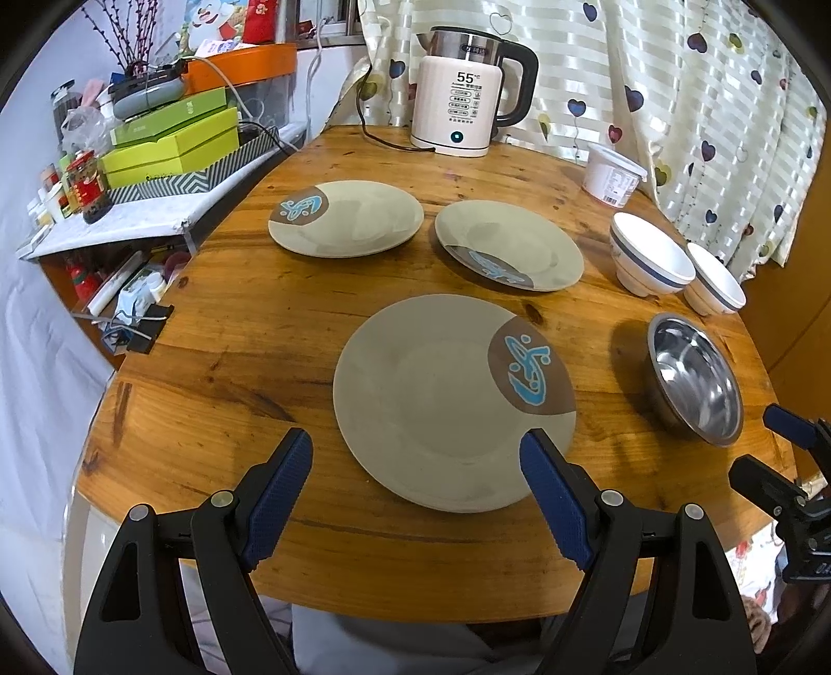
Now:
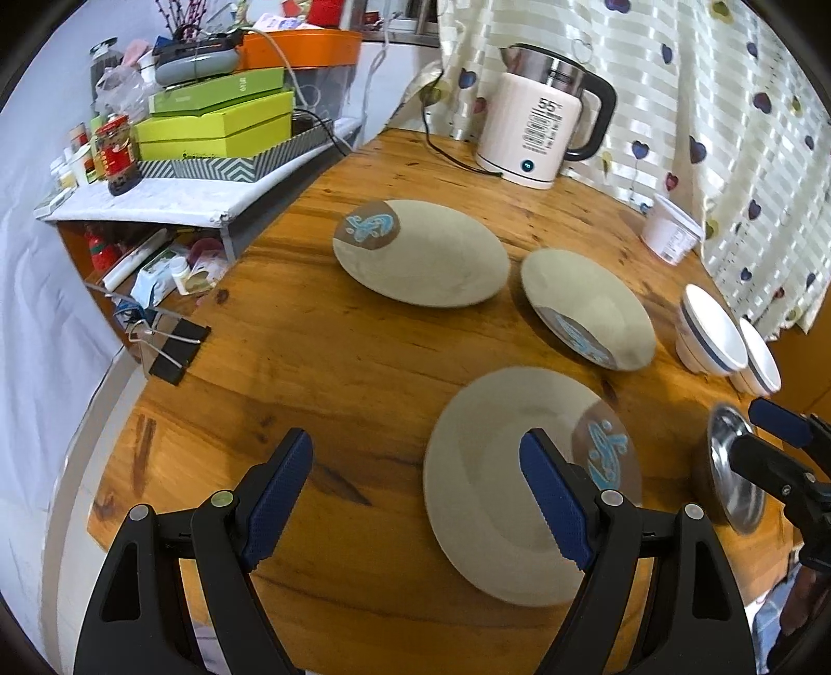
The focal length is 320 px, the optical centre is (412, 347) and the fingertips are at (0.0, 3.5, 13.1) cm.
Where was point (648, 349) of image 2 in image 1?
[574, 272]
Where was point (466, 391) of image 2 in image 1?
[372, 320]
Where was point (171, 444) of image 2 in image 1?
[142, 399]
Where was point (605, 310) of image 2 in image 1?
[528, 244]
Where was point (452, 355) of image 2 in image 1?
[369, 296]
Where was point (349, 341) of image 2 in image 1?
[281, 297]
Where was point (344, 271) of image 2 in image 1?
[278, 244]
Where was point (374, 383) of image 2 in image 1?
[301, 325]
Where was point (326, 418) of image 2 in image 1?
[261, 357]
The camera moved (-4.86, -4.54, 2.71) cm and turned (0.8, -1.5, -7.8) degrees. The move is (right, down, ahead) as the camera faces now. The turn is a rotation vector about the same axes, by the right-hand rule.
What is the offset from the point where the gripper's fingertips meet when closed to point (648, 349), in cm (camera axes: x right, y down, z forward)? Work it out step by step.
Same point in image 1: (574, 272)
Lens distortion: too large to triangulate
Estimated depth ≈ 23.0 cm
Right of the camera ≈ 21.2 cm
Down from the camera ≈ 0.1 cm
Offset = (right, down, depth) - fingertips = (21.2, 0.1, 23.0) - (0.0, 3.5, 13.1) = (21.2, -3.4, 9.9) cm
Would the fingertips close on that exact spot? no
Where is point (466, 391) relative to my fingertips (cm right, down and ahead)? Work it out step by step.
Same point in image 1: (372, 320)
Lens distortion: small
With the camera's turn undone = (372, 320) rotated by (-0.8, 1.5, 7.8) degrees = (384, 320)
Disparity in x = 384 - 466 = -82 px
Pixels from centre = 384 - 412 = -28 px
Depth = (focal length × move right - pixels from centre × move ahead) / disparity = (320 × (-4.86) - (-28) × 2.71) / (-82) = (-1555.2 - (-75.88)) / (-82) = -1479.32 / (-82) = 18.0 cm
Right of the camera = (x - centre x) × depth / focal length = (466 - 412) × 18.0 / 320 = 3.0 cm
Down from the camera = (y - centre y) × depth / focal length = (391 - 347) × 18.0 / 320 = 2.5 cm
Offset = (right, down, depth) - fingertips = (3.0, 2.5, 18.0) - (0.0, 3.5, 13.1) = (3.0, -1.0, 4.9) cm
Would the fingertips close on that exact spot? no
